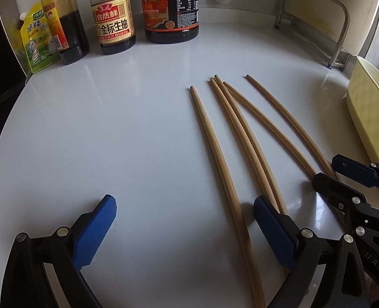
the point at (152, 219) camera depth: 11.0 centimeters.
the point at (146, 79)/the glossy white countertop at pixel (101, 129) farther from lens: The point at (146, 79).
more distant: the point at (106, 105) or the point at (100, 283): The point at (106, 105).
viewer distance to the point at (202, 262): 9.6 centimeters.
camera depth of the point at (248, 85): 18.6 centimeters.
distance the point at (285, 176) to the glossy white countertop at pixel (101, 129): 17.3 centimeters.
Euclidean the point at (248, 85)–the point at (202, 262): 18.8 centimeters.
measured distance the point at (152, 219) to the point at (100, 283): 6.6 centimeters.
